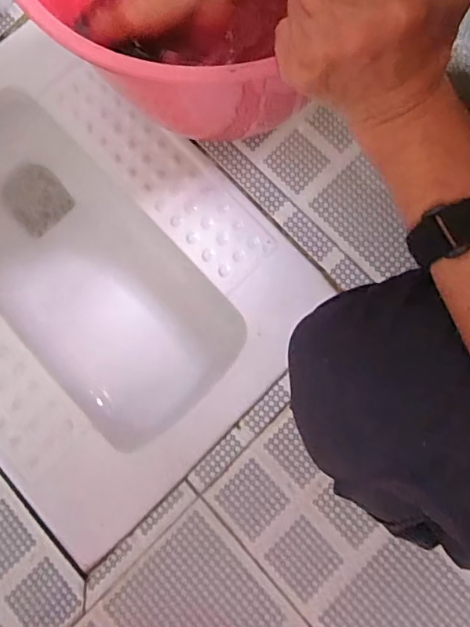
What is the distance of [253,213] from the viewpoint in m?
0.583

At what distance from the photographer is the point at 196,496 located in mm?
586

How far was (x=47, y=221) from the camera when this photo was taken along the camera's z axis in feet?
2.289

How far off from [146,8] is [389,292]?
0.852 ft

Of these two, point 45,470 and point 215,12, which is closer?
point 215,12

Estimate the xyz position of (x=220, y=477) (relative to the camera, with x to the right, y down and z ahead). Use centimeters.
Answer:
(-2.3, 15.4, 58.7)

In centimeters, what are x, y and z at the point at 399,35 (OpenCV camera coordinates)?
(8.2, -14.2, 22.8)

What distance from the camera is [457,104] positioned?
0.269m

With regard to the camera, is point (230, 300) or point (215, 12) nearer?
point (215, 12)

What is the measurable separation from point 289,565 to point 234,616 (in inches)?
2.90

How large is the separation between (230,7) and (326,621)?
58.9 centimetres

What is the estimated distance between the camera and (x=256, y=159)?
0.571 meters

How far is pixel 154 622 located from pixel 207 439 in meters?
0.178

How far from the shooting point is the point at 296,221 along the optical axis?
0.581 metres

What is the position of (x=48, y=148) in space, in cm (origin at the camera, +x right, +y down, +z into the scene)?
(-29.4, -26.6, 69.7)

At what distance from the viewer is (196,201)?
579mm

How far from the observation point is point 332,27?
22.7 cm

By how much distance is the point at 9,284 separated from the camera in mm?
638

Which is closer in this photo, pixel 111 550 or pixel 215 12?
pixel 215 12

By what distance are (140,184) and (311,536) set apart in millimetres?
420

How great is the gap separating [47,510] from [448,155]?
0.530m
